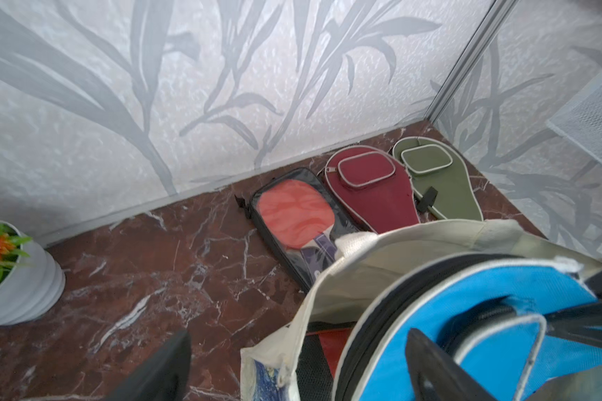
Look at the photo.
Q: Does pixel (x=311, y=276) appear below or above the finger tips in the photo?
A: above
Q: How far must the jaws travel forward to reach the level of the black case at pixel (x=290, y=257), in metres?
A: 0.301 m
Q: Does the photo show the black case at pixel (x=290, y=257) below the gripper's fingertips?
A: no
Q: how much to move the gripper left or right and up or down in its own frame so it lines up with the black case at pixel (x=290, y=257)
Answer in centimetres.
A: left 1.3 cm; down 19.4 cm
